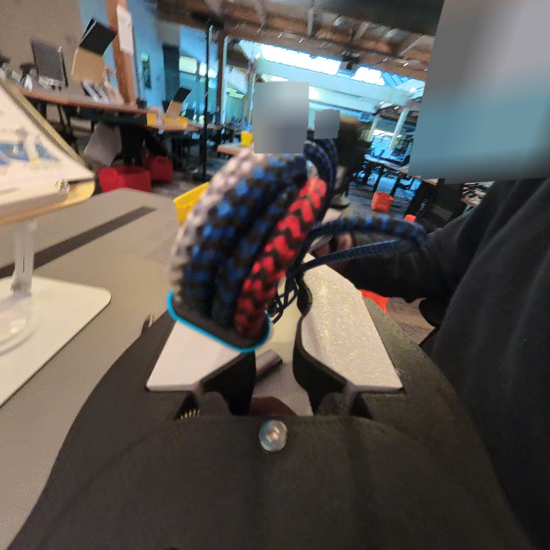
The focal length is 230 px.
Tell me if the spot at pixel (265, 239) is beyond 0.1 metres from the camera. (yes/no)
no

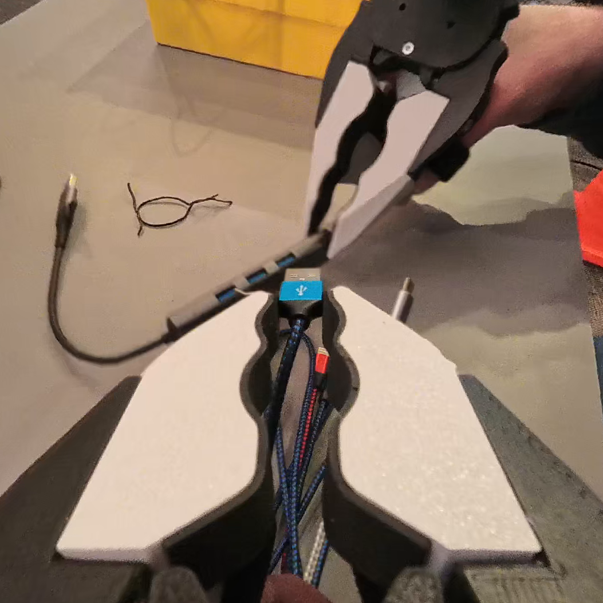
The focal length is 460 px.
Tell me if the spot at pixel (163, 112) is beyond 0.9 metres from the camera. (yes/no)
no

